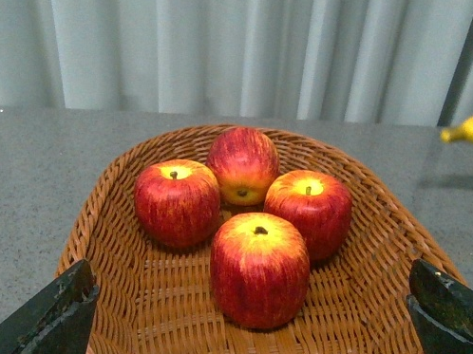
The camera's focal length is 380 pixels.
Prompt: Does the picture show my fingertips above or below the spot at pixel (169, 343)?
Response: above

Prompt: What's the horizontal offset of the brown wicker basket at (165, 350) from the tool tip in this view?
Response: 37 mm left

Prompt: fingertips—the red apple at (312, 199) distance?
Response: approx. 191 mm

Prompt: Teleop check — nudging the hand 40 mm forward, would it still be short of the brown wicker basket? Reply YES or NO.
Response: YES

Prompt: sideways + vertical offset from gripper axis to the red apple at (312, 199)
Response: 67 mm right and 80 mm down

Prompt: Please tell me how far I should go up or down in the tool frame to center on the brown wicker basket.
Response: 139 mm down

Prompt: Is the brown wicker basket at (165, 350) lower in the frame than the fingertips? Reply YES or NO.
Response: YES

